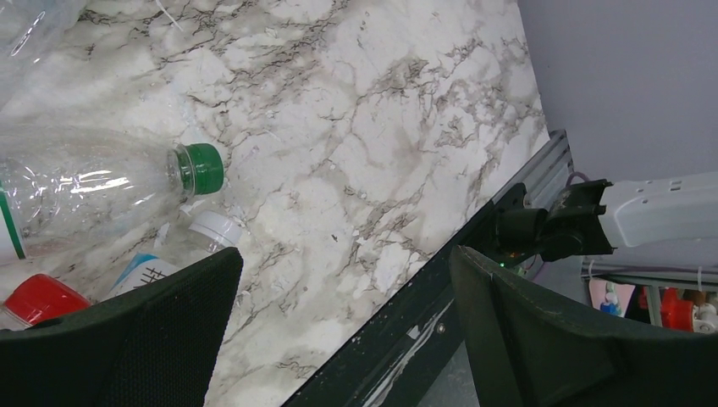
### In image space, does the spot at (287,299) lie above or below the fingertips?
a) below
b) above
a) below

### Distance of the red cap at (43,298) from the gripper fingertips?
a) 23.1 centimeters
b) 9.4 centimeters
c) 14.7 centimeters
c) 14.7 centimeters

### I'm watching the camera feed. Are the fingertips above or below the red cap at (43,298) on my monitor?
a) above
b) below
a) above

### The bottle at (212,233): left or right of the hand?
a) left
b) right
a) left

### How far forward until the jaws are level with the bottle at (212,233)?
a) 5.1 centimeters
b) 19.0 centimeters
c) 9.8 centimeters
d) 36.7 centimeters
a) 5.1 centimeters

